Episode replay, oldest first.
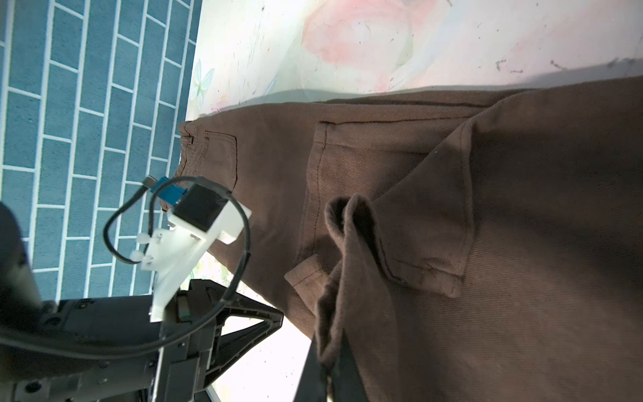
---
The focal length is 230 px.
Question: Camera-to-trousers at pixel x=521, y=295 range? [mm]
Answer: 133

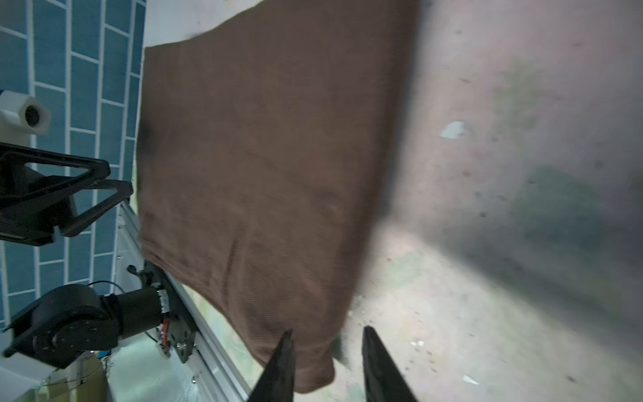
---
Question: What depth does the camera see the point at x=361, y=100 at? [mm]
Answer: 136

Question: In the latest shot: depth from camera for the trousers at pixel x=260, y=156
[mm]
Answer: 186

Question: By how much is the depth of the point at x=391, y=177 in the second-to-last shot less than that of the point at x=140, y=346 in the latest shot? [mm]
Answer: 311

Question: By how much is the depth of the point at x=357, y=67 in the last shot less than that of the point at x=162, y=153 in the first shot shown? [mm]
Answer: 416

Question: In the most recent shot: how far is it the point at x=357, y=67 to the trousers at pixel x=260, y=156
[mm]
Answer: 96

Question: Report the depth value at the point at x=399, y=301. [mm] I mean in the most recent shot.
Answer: 154

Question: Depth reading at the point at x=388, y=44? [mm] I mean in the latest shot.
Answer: 128

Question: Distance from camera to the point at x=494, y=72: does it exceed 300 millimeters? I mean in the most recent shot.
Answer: No.

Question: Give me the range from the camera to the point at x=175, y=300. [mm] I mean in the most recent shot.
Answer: 353

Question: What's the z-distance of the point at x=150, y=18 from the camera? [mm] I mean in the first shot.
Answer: 466

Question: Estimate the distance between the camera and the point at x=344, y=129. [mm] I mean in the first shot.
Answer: 211

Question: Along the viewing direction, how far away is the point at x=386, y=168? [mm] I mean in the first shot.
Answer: 192

